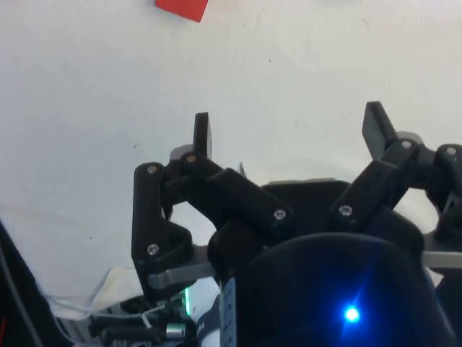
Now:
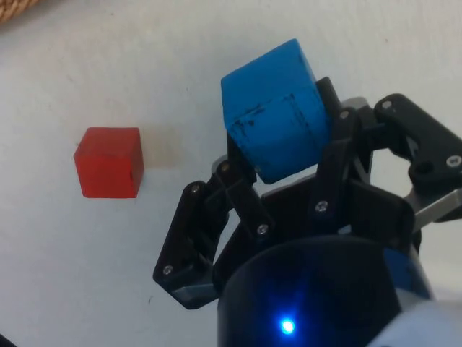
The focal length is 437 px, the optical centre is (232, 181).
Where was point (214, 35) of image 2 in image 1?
out of view
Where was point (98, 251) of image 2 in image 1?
[113, 79]
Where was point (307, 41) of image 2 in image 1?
out of view
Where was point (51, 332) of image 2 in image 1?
[17, 157]
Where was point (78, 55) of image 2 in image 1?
out of view
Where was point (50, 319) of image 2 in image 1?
[24, 142]
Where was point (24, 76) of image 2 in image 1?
out of view
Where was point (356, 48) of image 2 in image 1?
out of view
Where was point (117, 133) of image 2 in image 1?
out of view
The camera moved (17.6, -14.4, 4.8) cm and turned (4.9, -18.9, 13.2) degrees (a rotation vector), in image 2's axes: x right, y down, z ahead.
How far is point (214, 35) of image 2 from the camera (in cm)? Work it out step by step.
Match in image 1: out of view, so can't triangulate
Depth ~ 36.7 cm
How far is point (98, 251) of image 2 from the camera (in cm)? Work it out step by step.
Match in image 1: (113, 79)
Lens distortion: small
With the camera's turn undone = (113, 79) rotated by (-4.9, 18.9, -13.2) degrees = (245, 133)
Disparity in x = 245 - 98 = 147 px
Pixels from centre = 245 - 232 = 13 px
Depth = (focal length * move right - pixels from centre * move ahead) / disparity = (437 * 17.6 - 13 * 4.8) / 147 = (7691.2 - 62.4) / 147 = 7628.8 / 147 = 51.9 cm
